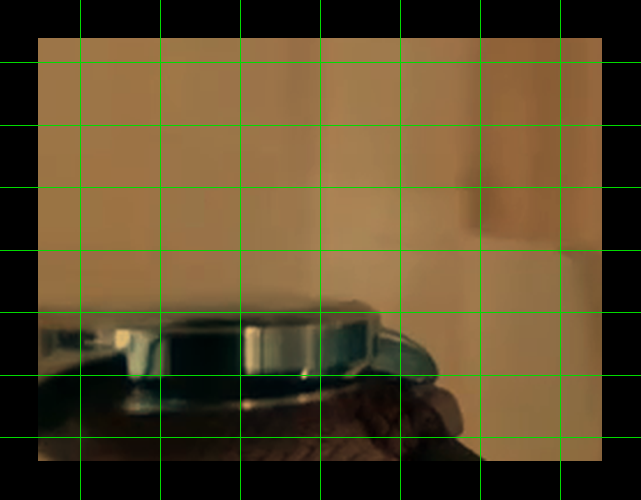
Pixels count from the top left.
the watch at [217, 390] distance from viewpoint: 7.8 cm.
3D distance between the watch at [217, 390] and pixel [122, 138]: 12.3 cm.
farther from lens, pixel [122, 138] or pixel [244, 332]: Pixel [122, 138].
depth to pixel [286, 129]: 19.9 cm.
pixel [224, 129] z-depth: 19.4 cm.
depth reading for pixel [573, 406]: 21.0 cm.
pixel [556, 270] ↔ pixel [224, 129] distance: 10.0 cm.
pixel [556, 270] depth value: 21.4 cm.
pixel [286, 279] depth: 19.4 cm.
